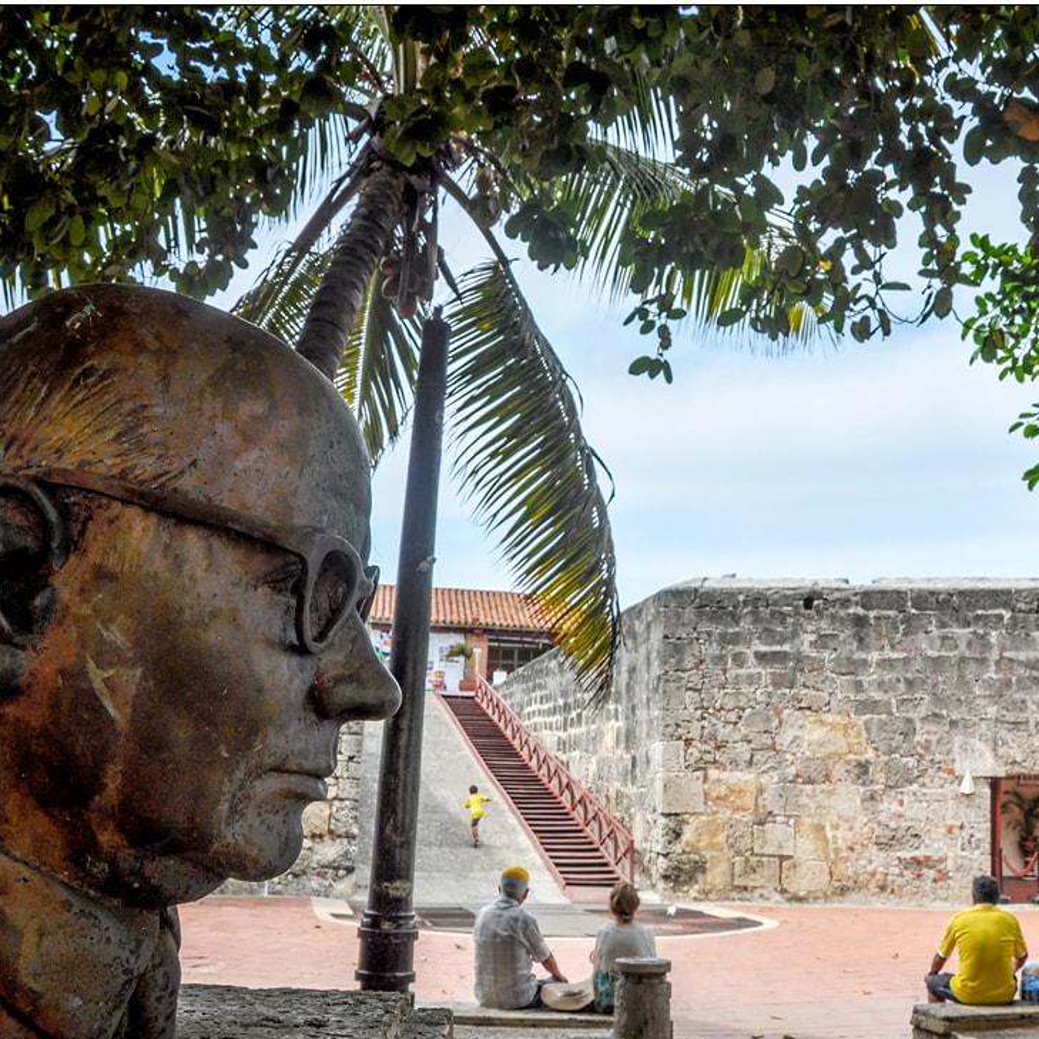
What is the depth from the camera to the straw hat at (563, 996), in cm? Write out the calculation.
Edges: (539, 997), (594, 995)
Physical size across the line of sight ≈ 28.7 cm
Apparent size = sqrt((594 - 539)^2 + (997 - 995)^2) = 55 px
Focal length ≈ 1270 px
Depth = focal length * physical size / apparent size = 1270 * 28.7 / 55 = 662.7 cm
